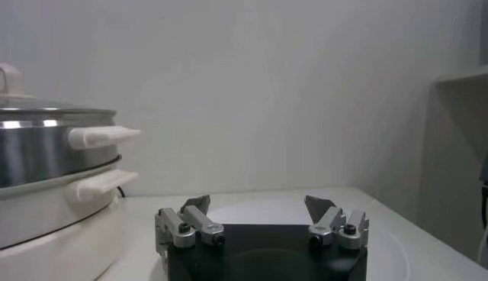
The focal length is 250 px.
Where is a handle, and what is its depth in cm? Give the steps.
Location: (87, 137)
Endpoints: (68, 139), (135, 135)
Size in the image = √((135 - 68)² + (139 - 135)²) = 67 px
True size ≈ 7.8 cm
Distance = focal length · true size / size in the image = 250 · 7.8 / 67 = 29.1 cm
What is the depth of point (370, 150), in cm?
68.5
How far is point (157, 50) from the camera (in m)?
0.639
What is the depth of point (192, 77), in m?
0.648
